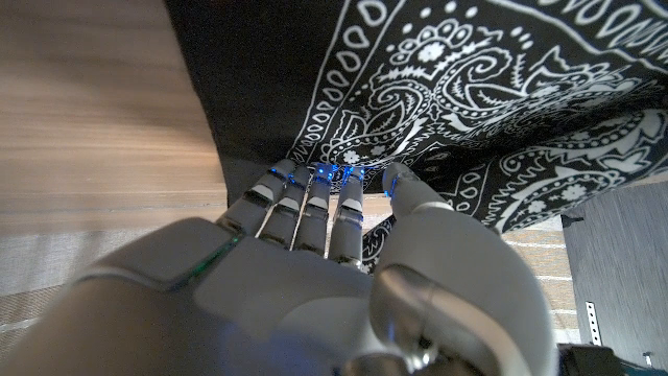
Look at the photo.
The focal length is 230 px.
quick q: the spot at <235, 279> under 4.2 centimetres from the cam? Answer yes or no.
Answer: No.
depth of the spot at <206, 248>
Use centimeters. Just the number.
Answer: 6.5
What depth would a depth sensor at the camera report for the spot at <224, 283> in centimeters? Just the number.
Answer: 5.9
